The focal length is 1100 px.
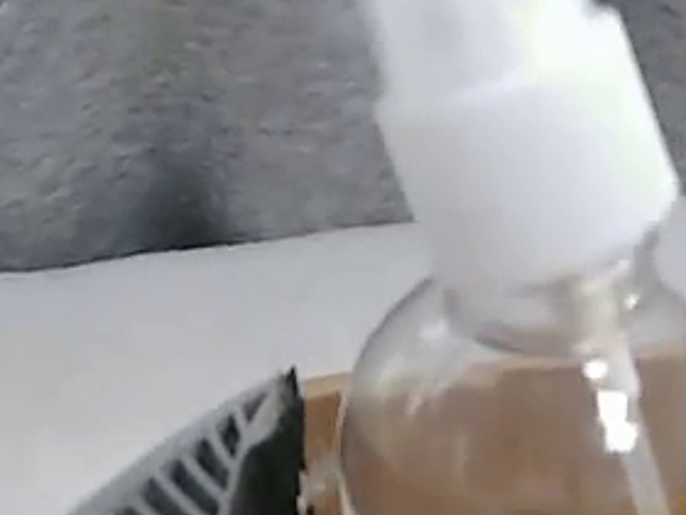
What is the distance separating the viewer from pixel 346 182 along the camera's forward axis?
31.3 cm

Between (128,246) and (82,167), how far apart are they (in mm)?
26

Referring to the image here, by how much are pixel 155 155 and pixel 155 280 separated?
0.043m

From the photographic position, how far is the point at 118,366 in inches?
10.49

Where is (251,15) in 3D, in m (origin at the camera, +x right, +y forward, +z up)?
(-0.024, 0.288, 0.063)

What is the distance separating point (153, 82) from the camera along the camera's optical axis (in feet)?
0.997

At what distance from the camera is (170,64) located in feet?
0.984

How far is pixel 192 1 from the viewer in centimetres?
28.7

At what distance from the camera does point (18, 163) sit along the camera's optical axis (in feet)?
1.046

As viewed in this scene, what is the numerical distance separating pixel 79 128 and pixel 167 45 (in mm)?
38

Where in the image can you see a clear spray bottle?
[545, 479]

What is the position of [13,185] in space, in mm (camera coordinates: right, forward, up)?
(-94, 322, 21)

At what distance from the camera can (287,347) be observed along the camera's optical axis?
265 mm

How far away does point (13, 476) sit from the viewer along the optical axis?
0.242 metres
